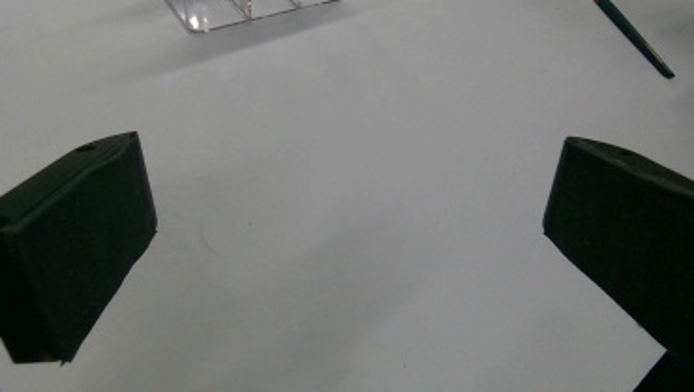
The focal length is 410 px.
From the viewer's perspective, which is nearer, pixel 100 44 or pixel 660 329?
pixel 660 329

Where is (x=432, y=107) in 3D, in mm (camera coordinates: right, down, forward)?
(55, -58, 267)

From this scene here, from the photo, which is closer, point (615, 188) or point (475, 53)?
point (615, 188)

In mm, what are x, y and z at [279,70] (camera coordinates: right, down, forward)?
(-43, -82, 261)

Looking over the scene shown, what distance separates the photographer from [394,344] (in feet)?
0.572

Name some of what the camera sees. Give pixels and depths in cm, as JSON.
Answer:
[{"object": "brush", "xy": [629, 25], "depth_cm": 37.4}]

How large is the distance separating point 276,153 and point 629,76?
29.5 centimetres

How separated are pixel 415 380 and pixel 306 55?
0.686 ft

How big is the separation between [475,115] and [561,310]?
130mm

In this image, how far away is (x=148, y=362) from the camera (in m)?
0.151

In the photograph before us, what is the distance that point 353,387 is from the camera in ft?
0.529

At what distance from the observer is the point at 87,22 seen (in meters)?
0.253

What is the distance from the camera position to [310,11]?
0.305m

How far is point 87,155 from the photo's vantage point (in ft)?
0.240

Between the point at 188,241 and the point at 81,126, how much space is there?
0.302 feet

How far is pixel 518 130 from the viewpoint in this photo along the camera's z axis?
27.0 cm

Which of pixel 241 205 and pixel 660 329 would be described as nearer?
pixel 660 329

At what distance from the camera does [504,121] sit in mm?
273
